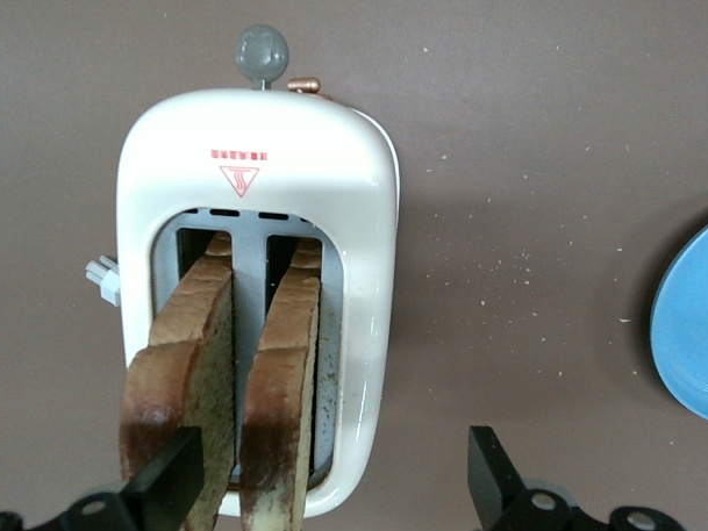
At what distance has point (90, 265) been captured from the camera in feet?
1.190

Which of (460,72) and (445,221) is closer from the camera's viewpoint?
(460,72)

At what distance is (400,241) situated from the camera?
359 mm

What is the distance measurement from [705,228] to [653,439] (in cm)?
19.7

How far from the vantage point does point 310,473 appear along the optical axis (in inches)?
9.31

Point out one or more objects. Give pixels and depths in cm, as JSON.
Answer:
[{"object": "cream rounded toaster", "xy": [263, 156], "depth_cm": 18.7}]

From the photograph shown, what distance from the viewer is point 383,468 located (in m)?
0.420

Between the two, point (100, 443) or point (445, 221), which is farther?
point (100, 443)

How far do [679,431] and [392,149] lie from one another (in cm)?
35.3

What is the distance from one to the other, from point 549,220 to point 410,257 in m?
0.111

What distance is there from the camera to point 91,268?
0.362m

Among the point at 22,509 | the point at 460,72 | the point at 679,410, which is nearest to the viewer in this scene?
the point at 460,72

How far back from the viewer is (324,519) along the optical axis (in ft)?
1.448

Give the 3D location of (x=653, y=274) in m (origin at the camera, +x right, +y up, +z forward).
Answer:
(0.239, -0.007, 0.351)

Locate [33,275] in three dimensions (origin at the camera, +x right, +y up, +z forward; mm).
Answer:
(-275, -9, 390)

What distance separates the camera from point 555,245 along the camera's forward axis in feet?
1.150

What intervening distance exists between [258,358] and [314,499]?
0.121m

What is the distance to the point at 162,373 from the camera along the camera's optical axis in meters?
0.153
